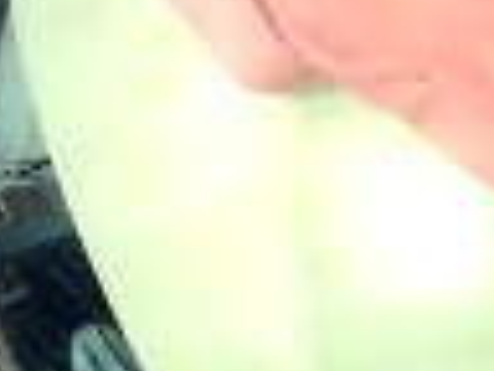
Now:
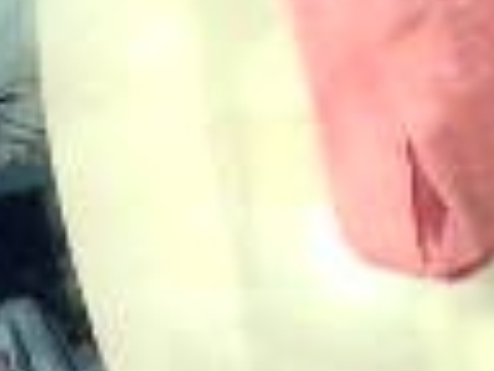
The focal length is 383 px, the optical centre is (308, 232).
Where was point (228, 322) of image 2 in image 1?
[172, 230]
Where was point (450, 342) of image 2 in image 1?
[321, 169]
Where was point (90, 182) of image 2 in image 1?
[72, 158]
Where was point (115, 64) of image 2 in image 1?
[66, 57]
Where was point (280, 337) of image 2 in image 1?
[205, 227]
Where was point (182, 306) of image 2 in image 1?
[144, 233]
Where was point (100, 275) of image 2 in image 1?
[95, 236]
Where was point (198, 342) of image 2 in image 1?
[162, 263]
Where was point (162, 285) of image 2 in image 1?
[129, 221]
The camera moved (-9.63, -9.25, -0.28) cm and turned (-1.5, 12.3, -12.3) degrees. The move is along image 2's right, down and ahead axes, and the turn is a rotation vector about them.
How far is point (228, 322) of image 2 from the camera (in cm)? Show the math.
Match in image 1: (172, 230)
Lens distortion: small
Corrected for the turn = (172, 230) rotated by (1.5, -12.3, 12.3) degrees = (76, 178)
Parallax in x = 76 - 228 = -152 px
Pixels from centre = 76 - 308 = -232 px
Depth = (focal length · move right - pixels from centre · move ahead) / parallax = (383 · (-9.63) - (-232) · (-0.28)) / (-152) = (-3688.29 - 64.96) / (-152) = -3753.25 / (-152) = 24.7 cm
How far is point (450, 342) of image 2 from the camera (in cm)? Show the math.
Match in image 1: (321, 169)
Lens distortion: too large to triangulate
Estimated depth ≈ 18.2 cm
